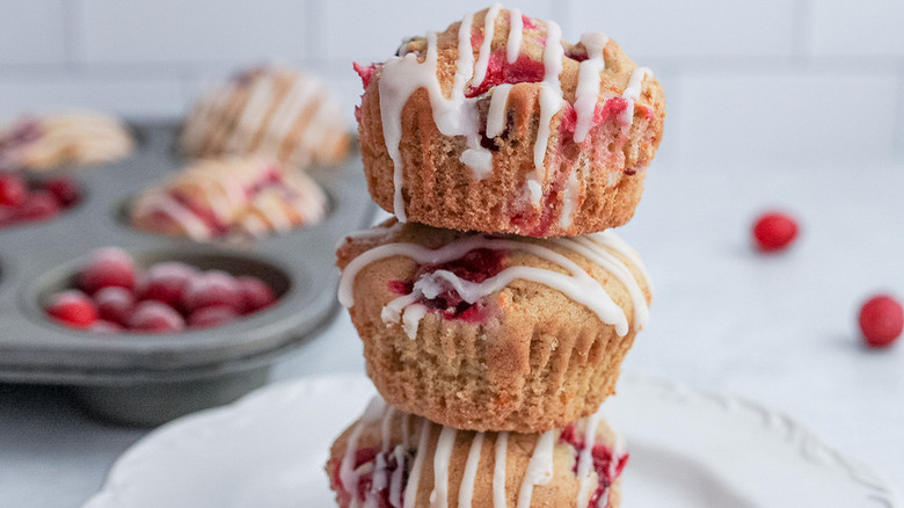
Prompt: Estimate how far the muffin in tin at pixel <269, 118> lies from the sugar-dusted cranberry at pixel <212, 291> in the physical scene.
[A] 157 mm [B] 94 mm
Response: A

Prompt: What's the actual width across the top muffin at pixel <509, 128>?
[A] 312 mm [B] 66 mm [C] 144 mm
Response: B

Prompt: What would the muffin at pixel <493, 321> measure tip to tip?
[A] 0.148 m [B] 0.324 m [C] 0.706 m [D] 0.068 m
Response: D

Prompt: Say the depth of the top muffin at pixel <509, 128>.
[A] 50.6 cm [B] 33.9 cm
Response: B

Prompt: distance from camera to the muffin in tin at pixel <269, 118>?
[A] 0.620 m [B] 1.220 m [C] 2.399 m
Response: A

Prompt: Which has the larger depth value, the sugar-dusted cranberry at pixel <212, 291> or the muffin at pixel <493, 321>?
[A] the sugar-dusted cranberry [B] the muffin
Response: A

